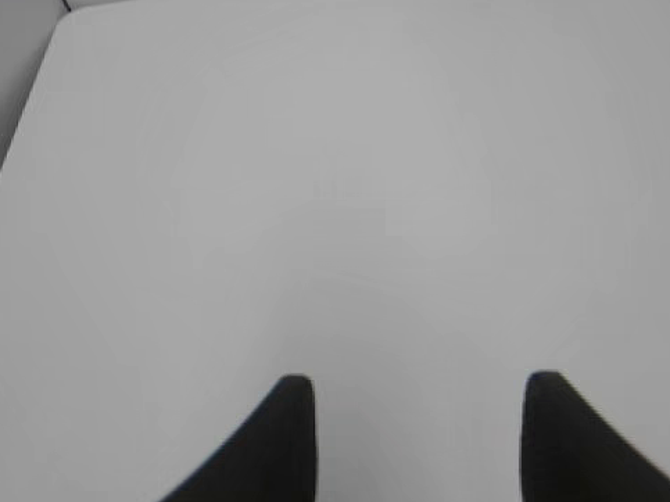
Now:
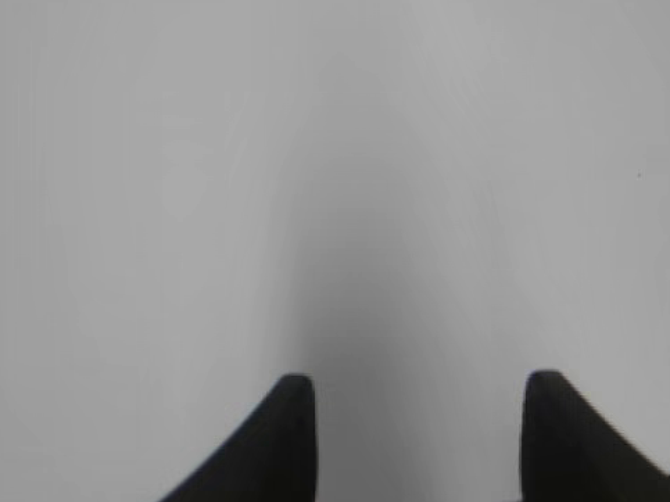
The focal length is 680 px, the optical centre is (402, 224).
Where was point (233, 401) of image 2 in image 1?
out of view
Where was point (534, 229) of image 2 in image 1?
[500, 366]
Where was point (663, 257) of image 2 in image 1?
[609, 392]
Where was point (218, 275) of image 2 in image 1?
[220, 398]
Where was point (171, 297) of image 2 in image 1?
[174, 416]
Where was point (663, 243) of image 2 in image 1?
[609, 381]
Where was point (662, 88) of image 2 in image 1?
[603, 258]
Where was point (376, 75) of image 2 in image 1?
[371, 239]
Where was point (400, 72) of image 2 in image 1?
[390, 238]
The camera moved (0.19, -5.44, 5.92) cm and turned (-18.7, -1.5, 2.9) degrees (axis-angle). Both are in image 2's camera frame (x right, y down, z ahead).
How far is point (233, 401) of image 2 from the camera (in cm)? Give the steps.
In image 1: out of view, so can't triangulate
Estimated depth: about 33.1 cm
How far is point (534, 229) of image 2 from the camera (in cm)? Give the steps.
In image 1: (500, 366)
Lens distortion: small
Corrected for the turn = (500, 366) rotated by (18.7, 1.5, -2.9) degrees = (518, 136)
Shift in y = 136 - 229 = -93 px
Pixels from centre = 136 - 224 = -88 px
Depth = (focal length * move down - pixels from centre * move ahead) / shift = (680 * (-5.44) - (-88) * 5.92) / (-93) = (-3699.2 - (-520.96)) / (-93) = -3178.24 / (-93) = 34.2 cm
